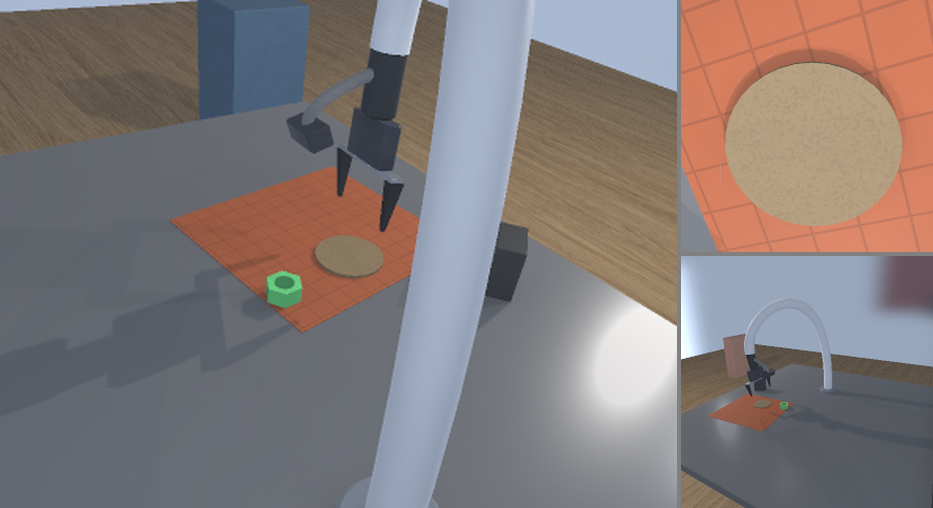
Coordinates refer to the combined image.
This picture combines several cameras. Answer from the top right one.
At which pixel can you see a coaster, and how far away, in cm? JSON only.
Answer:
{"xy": [813, 144], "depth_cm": 17.4}

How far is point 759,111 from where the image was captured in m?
0.170

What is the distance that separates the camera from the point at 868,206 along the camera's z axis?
7.25 inches

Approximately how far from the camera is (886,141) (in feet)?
0.566

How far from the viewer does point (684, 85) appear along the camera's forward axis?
0.171 metres

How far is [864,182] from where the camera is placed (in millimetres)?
180

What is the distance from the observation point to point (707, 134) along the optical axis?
179mm
